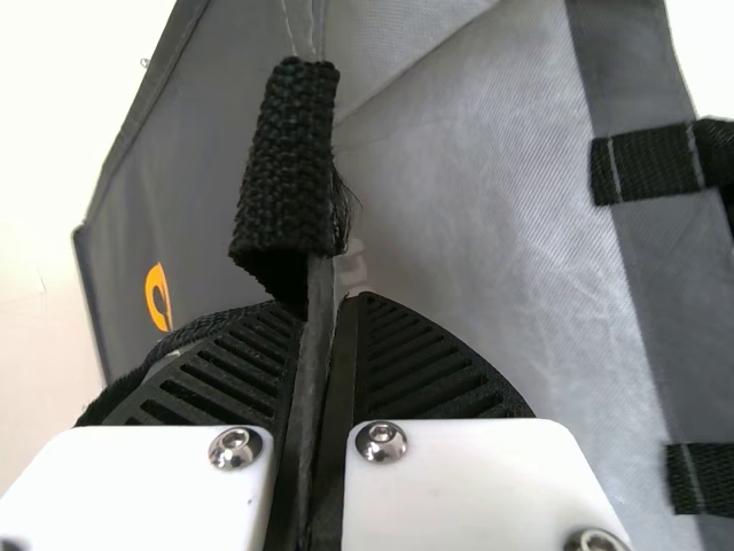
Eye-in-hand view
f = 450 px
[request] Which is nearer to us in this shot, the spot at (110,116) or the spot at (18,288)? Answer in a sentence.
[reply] The nearer one is the spot at (18,288).
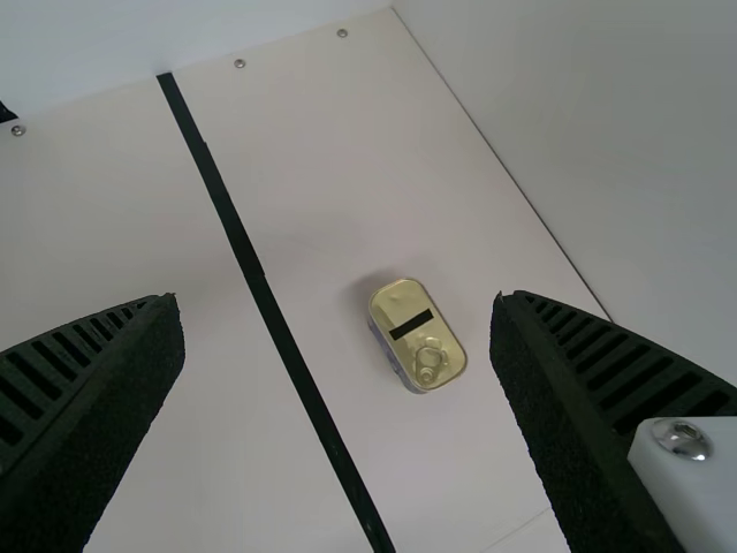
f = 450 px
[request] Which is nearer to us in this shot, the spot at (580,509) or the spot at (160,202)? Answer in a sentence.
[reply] The nearer one is the spot at (580,509).
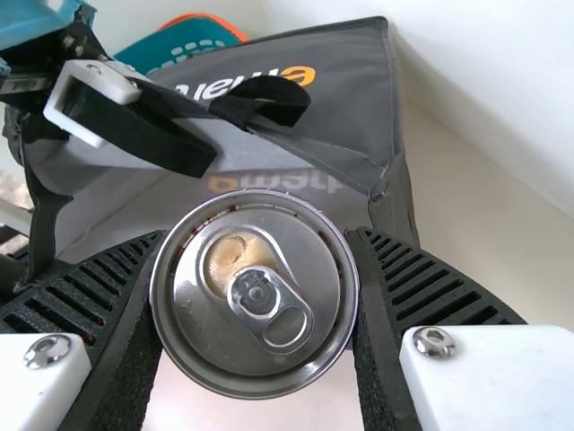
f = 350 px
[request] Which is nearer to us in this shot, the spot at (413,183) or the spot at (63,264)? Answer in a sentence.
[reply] The nearer one is the spot at (63,264).
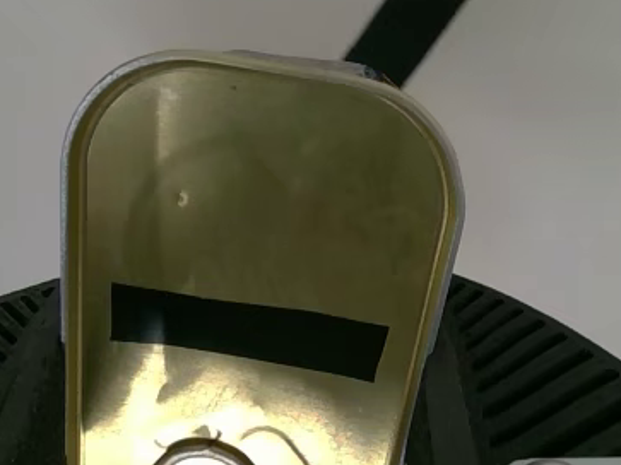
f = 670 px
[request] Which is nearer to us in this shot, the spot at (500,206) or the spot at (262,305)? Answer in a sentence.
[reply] The nearer one is the spot at (262,305).
